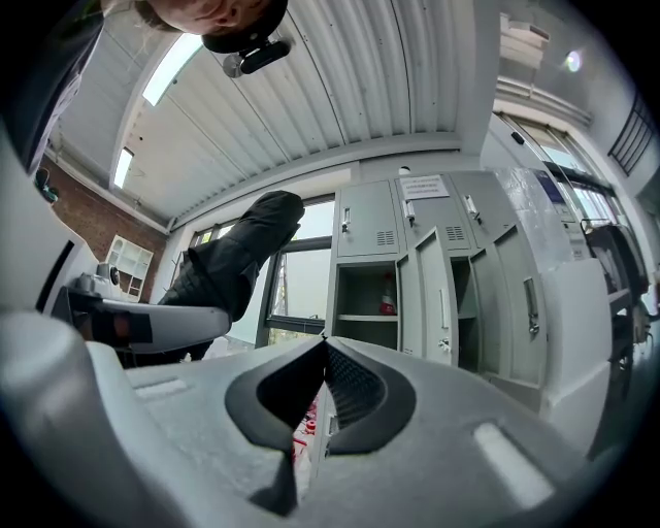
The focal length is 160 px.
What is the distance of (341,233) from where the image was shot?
2.330 feet

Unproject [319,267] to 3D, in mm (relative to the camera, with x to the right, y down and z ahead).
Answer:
(-102, 74, 1600)

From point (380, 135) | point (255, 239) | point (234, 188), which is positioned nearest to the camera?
point (255, 239)

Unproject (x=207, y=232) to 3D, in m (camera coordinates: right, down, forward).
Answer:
(-2.488, -0.573, 2.705)

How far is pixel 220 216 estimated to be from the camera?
232.6 cm

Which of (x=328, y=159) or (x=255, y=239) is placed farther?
(x=328, y=159)

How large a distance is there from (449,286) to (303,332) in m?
1.26

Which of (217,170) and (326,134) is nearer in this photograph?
(326,134)

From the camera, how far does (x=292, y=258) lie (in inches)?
69.12

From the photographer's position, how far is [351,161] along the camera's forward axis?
1509 millimetres

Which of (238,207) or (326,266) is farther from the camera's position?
(238,207)

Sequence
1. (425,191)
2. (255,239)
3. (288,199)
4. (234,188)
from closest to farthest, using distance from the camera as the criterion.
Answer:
(255,239) < (288,199) < (425,191) < (234,188)

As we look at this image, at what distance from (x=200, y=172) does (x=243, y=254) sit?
282.2 cm

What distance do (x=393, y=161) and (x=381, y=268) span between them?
128.0cm

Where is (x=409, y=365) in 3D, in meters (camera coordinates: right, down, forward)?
(0.039, 0.051, 0.062)

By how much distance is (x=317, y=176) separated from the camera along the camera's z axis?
5.324ft

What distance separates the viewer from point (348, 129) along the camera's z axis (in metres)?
1.34

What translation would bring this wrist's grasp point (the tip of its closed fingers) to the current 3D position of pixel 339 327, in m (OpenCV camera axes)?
(0.054, 0.239, 0.540)

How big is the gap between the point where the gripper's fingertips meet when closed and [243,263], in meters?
0.10

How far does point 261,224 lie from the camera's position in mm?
175

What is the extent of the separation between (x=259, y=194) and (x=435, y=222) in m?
2.03

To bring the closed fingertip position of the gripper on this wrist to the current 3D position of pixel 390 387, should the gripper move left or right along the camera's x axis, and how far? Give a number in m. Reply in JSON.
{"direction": "right", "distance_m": 0.031}

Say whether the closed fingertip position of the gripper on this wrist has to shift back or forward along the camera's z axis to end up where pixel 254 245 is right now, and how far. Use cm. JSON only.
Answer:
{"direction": "forward", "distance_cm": 5.5}

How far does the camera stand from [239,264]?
0.455 ft

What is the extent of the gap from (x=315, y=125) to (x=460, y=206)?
1580 mm

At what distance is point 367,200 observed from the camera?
2.396ft

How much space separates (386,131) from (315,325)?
81.04 inches
